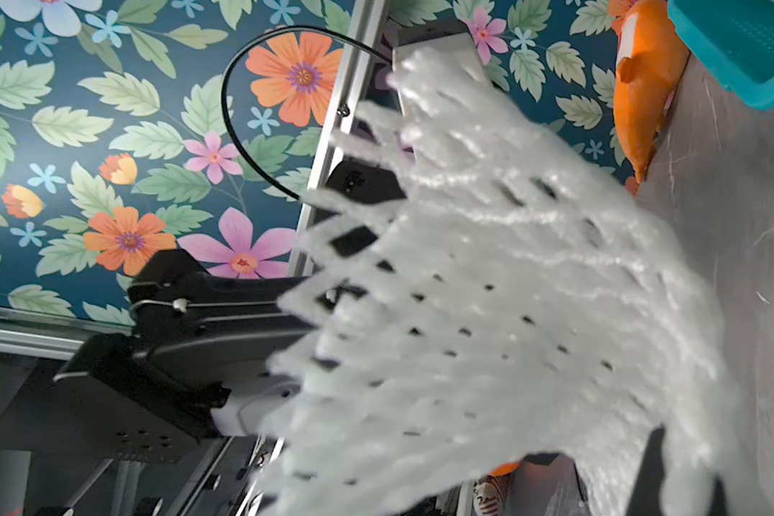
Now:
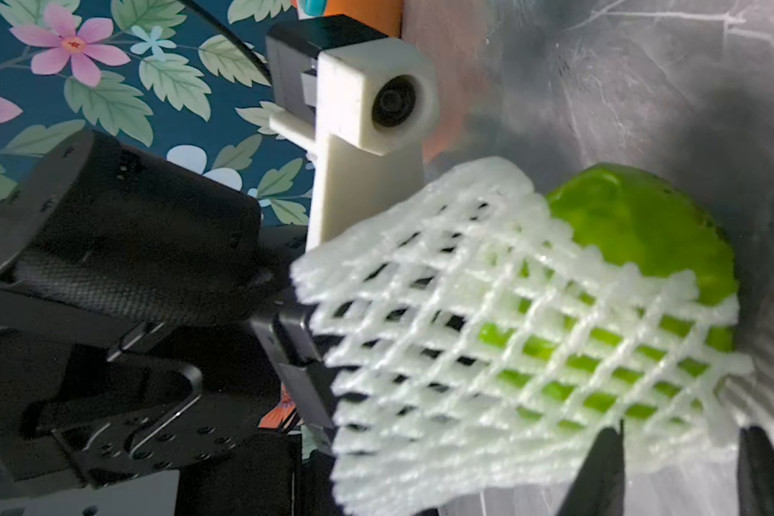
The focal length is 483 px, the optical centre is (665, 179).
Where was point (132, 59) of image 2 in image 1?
[509, 50]
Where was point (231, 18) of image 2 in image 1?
[572, 31]
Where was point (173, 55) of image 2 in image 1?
[531, 51]
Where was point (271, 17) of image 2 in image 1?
[596, 34]
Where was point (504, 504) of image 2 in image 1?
hidden
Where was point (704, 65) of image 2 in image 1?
out of view
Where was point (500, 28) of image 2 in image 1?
out of view
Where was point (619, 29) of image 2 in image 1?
out of view
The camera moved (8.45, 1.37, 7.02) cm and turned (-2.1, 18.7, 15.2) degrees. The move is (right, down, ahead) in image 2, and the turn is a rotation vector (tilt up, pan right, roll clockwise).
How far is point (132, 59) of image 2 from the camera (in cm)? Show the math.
In image 1: (509, 50)
Lens distortion: small, but non-square pixels can throw off triangulation
Depth by eye: about 49.7 cm
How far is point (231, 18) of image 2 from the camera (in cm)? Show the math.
In image 1: (572, 31)
Lens distortion: small, but non-square pixels can throw off triangulation
Depth by eye: about 53.6 cm
